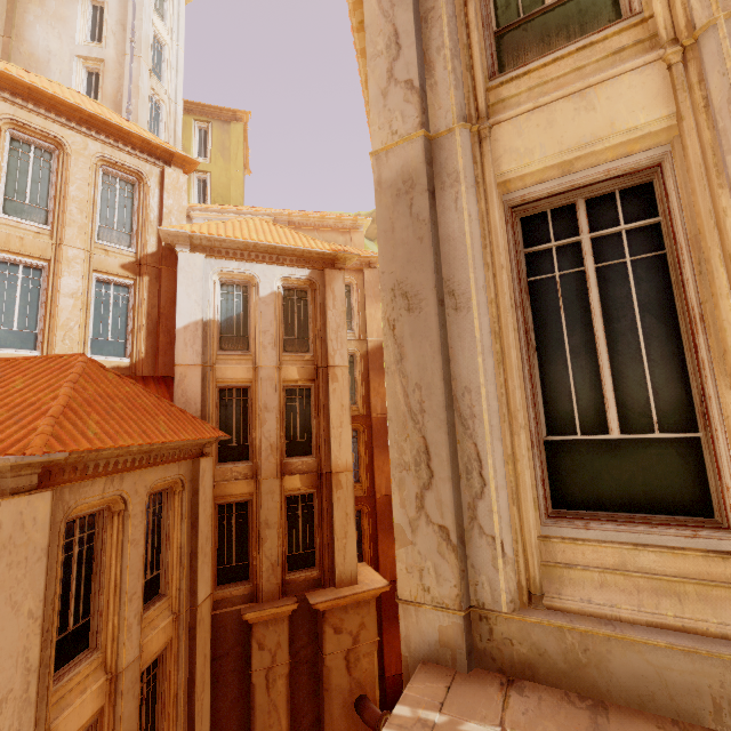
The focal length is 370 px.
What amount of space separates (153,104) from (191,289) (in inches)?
574

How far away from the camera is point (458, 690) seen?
95.0 inches

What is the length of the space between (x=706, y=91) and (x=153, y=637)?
1249 centimetres

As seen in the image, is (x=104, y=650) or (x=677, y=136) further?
(x=104, y=650)

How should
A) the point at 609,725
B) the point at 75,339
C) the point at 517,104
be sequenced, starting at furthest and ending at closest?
1. the point at 75,339
2. the point at 517,104
3. the point at 609,725

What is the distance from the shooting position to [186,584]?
31.9ft

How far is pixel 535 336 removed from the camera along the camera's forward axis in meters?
3.11

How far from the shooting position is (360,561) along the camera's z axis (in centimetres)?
1747

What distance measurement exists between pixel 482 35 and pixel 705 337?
3.29 metres

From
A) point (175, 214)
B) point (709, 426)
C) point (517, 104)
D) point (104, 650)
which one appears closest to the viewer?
point (709, 426)

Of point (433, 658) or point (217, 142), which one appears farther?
point (217, 142)

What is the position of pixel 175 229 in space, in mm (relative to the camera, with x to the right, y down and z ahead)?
(-6244, -4481, 12000)

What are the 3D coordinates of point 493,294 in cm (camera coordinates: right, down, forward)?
(105, -58, 298)

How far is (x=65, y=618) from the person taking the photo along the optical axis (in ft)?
21.7

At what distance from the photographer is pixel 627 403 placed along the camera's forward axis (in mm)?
2756

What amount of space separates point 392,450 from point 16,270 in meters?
13.2

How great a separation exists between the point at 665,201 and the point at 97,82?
25.2 m

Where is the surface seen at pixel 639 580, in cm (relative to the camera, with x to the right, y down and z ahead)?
(183, 144, 245)

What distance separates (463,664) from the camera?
258cm

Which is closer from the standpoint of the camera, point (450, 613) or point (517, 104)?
point (450, 613)

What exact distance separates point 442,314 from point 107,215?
14.1m

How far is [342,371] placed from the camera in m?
13.8

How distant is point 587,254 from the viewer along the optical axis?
295cm
